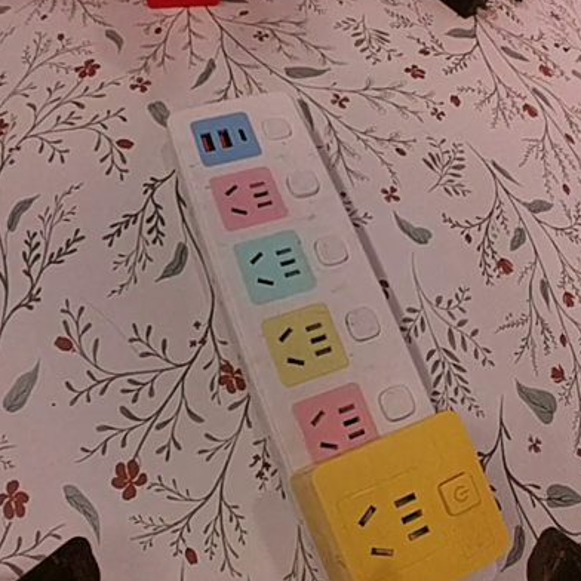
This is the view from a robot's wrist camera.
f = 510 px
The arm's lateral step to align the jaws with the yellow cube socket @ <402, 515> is 1.2 in to the right.
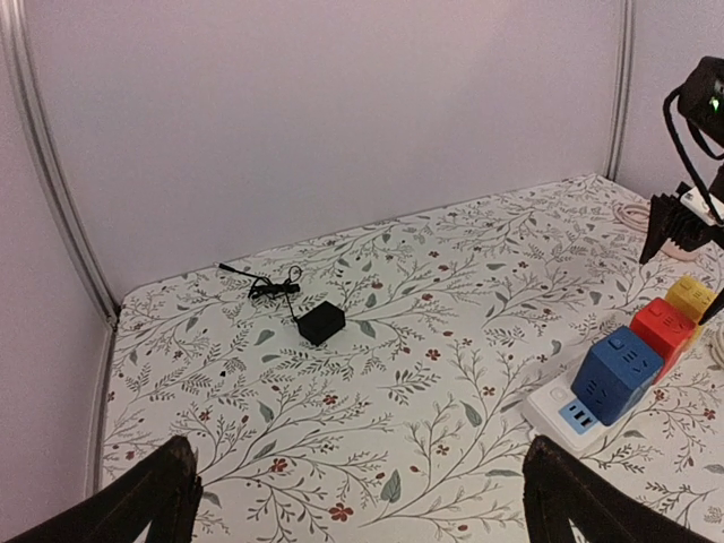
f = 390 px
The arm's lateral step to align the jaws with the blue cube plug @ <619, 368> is 8.8 in to the right.
